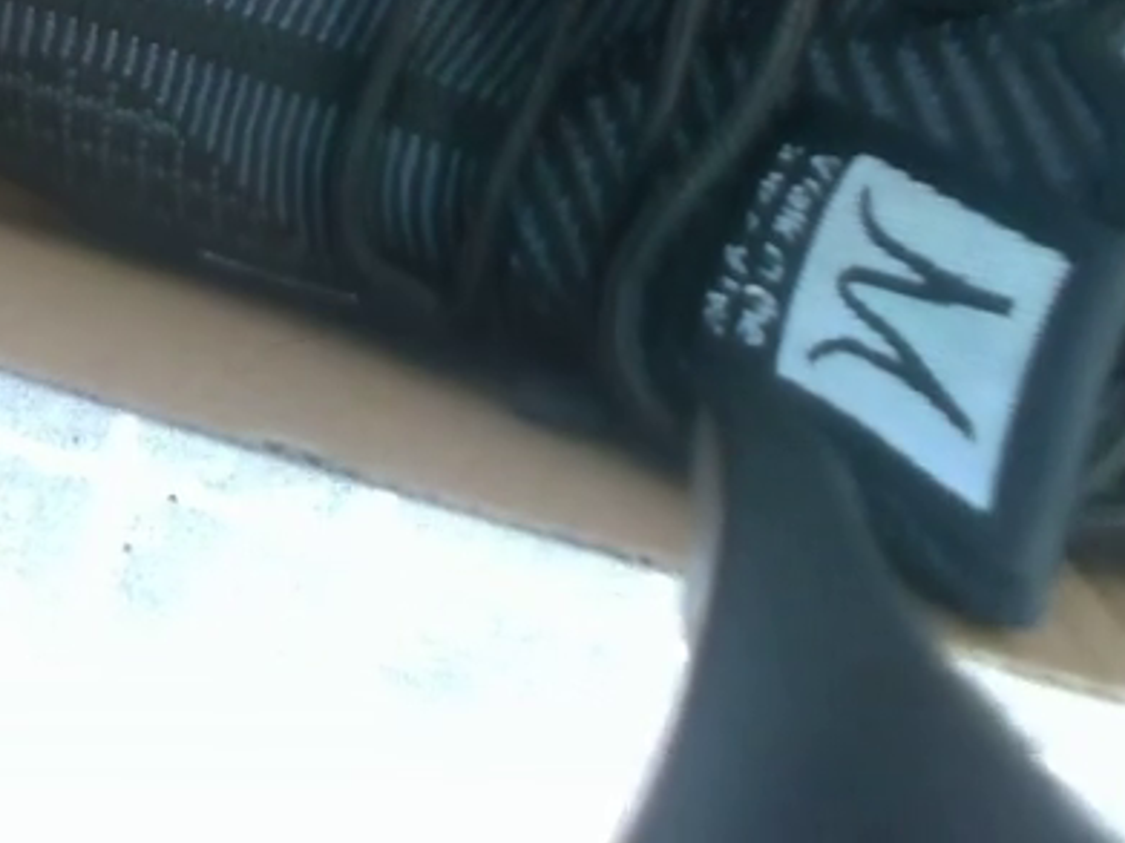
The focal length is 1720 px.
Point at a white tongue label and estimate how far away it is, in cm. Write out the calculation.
Location: (925, 300)
Edges: (803, 269), (1023, 383)
Size in pixels = sqrt((1023 - 803)^2 + (383 - 269)^2) = 248 px
Physical size ≈ 2.5 cm
Depth = focal length * physical size / size in pixels = 1720 * 2.5 / 248 = 17.3 cm
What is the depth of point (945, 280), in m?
0.168
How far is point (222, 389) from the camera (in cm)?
19.2
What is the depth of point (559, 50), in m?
0.210
